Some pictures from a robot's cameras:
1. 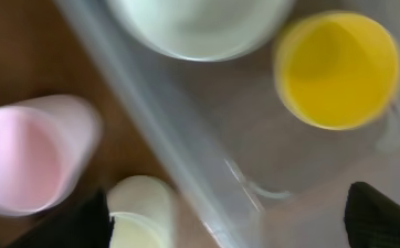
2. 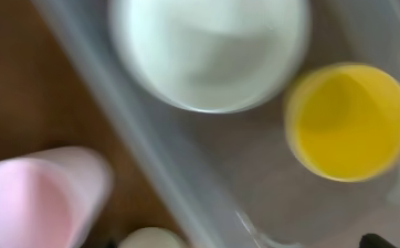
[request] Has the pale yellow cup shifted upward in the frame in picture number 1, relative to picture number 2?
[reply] yes
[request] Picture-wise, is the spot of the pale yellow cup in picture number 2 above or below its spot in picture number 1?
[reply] below
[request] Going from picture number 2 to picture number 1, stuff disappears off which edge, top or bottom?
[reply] top
